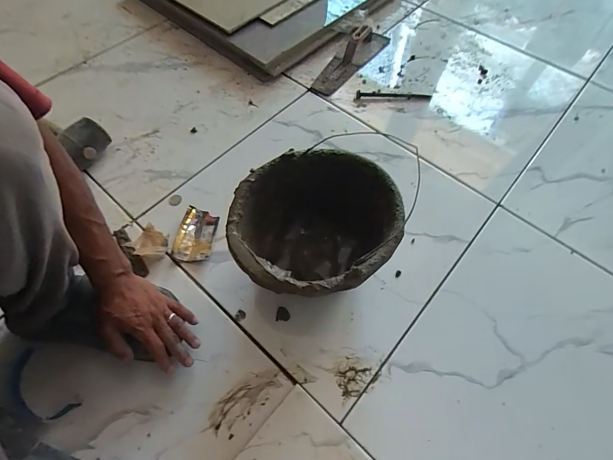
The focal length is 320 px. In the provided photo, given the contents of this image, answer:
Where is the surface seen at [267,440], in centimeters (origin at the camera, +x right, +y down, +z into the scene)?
(-5.3, 28.8, 44.1)

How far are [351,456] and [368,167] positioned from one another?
41.0cm

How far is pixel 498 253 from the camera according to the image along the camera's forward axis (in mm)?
595

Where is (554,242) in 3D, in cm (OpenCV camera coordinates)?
(46.8, 2.4, 60.8)

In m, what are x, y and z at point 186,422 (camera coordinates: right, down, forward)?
(-0.172, 0.274, 0.459)

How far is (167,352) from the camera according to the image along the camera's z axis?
463 millimetres

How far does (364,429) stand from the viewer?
1.495 feet

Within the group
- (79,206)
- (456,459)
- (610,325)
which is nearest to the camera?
(79,206)

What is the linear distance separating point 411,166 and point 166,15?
0.811 meters

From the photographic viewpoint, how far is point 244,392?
1.571 ft

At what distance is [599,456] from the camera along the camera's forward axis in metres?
0.446

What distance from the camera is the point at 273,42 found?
846 millimetres

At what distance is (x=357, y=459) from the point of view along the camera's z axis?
435mm

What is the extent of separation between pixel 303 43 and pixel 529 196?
631mm

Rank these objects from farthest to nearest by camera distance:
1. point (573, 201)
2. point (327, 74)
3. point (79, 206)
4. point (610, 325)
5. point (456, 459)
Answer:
point (327, 74)
point (573, 201)
point (610, 325)
point (456, 459)
point (79, 206)

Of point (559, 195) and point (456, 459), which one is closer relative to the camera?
point (456, 459)

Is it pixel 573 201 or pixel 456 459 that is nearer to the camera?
pixel 456 459

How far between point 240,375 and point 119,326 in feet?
0.613

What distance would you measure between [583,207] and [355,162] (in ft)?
1.645

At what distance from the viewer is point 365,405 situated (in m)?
0.473

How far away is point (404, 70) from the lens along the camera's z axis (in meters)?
0.839

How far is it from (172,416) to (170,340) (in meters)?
0.109

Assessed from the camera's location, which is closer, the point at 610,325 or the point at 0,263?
the point at 0,263
